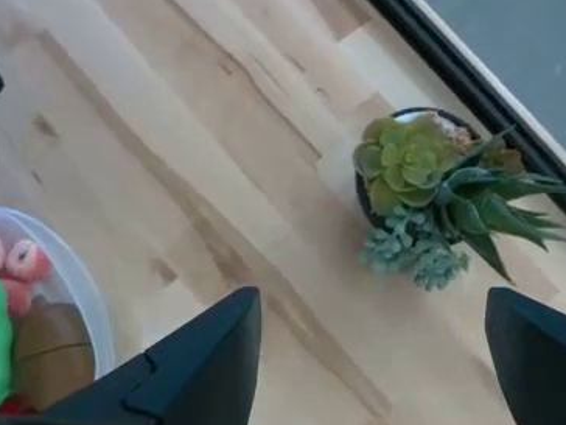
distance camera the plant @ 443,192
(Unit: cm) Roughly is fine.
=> 32
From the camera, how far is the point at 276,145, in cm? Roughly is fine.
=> 42
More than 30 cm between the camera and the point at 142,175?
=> yep
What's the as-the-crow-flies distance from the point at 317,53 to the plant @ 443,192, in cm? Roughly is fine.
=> 19
